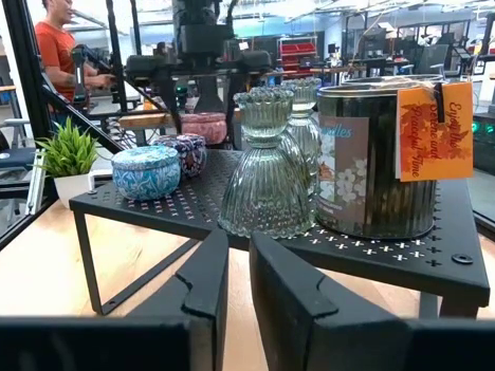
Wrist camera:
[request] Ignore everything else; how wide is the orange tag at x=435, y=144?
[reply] About 3.8 centimetres
